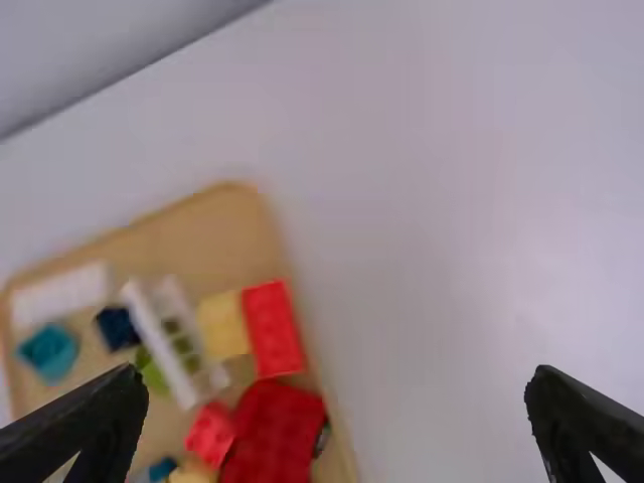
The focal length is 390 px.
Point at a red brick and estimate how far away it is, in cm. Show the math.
Pixel: (273, 326)
Edges: (262, 283), (284, 374)
Span in the image = √((284 - 262)² + (374 - 283)²) = 94 px
Physical span ≈ 6.4 cm
Distance = focal length × physical span / span in the image = 390 × 6.4 / 94 = 26.6 cm
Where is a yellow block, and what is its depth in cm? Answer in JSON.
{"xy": [223, 324], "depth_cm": 27.5}
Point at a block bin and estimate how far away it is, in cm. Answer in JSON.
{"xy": [226, 236], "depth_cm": 30.1}
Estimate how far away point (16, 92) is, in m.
0.334
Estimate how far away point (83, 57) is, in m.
0.323
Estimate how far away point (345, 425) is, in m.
0.269
